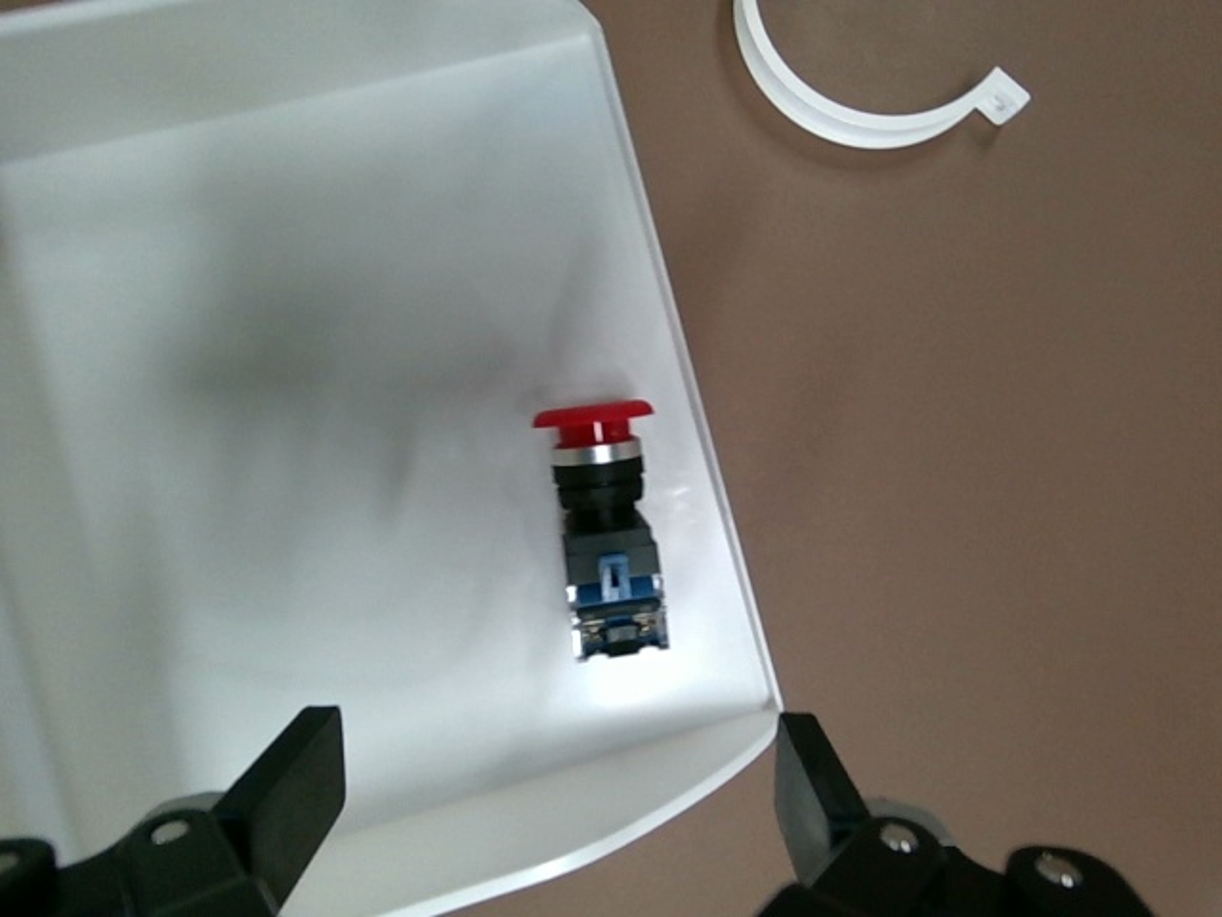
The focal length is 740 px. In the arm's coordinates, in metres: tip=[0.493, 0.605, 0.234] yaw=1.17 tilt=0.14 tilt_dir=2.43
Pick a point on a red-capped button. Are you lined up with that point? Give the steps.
Red-capped button: at (587, 425)
Spot straight below the gripper: (570, 644)
Offset right in the picture ~ 0.006 m
Offset up in the picture ~ 0.074 m
Picture right, in the arm's axes = (cos(yaw), sin(yaw)) = (cos(1.17), sin(1.17)) = (0.390, 0.921)
Picture up, in the arm's axes = (-sin(yaw), cos(yaw)) = (-0.921, 0.390)
Move = offset right * picture right + offset up * picture up = 0.006 * (0.390, 0.921) + 0.074 * (-0.921, 0.390) = (-0.066, 0.034) m
Goal = tip + move = (0.493, 0.605) + (-0.066, 0.034) = (0.427, 0.639) m
Length of the move = sqrt((-0.066)**2 + 0.034**2) = 0.074 m
Lined up (within 0.02 m)? 0.074 >= 0.02, so no
